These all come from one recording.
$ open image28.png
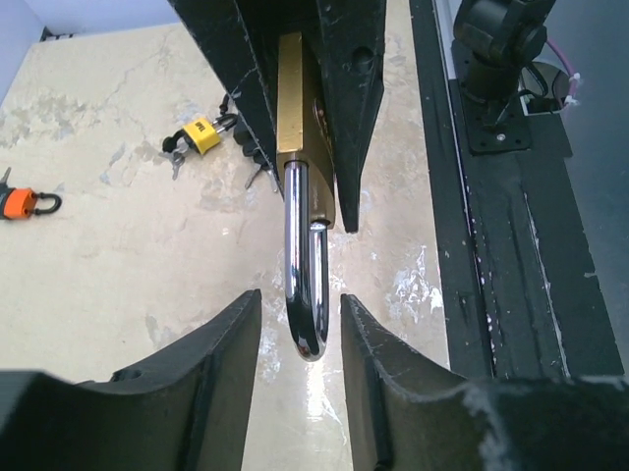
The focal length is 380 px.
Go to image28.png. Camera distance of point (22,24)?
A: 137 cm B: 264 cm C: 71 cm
C
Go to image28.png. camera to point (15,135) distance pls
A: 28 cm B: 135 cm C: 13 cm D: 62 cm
D
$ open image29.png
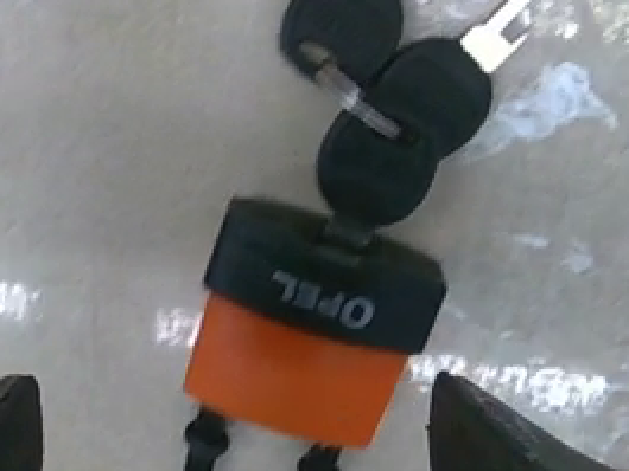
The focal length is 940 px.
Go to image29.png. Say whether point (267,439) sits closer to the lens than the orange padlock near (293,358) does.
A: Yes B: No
B
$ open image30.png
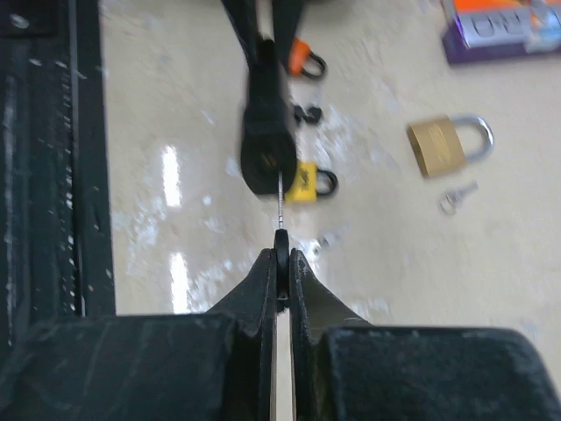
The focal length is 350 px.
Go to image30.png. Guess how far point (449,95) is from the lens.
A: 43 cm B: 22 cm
A
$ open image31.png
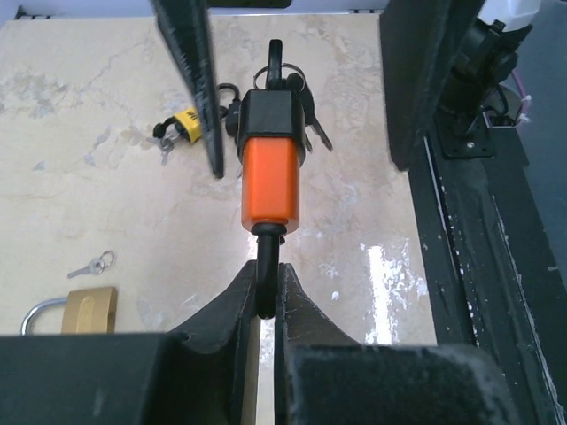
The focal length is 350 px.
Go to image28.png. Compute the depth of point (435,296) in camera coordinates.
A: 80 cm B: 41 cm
B
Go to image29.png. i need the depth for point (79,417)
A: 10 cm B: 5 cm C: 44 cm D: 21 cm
D
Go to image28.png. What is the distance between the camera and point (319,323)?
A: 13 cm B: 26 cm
A
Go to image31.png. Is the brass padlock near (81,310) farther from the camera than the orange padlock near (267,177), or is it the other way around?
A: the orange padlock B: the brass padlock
B
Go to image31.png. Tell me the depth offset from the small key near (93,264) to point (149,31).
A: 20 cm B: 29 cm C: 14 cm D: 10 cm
A
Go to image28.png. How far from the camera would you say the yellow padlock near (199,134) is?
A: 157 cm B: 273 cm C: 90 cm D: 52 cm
D
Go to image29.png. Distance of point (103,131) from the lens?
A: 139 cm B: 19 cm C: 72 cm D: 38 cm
B
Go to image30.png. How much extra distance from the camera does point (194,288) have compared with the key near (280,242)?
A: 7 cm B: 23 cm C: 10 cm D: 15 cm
B
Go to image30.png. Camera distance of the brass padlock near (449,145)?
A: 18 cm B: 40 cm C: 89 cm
B
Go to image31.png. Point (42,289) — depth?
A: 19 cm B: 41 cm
B
